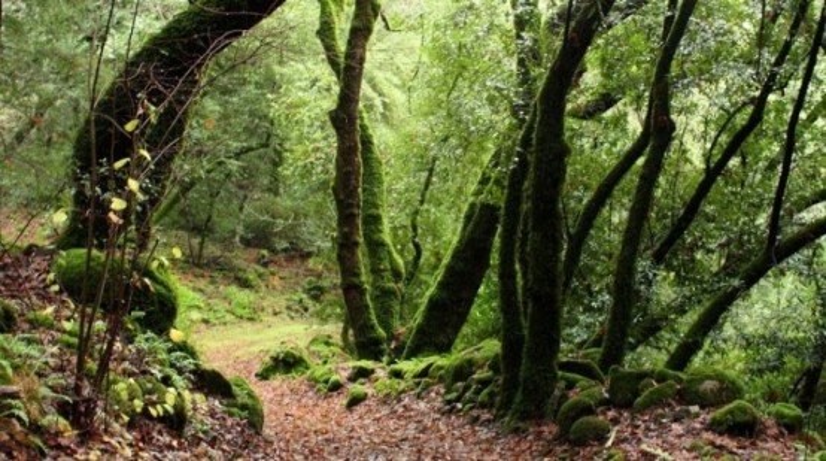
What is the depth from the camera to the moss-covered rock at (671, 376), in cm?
742.2
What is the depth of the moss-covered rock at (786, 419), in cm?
653.9
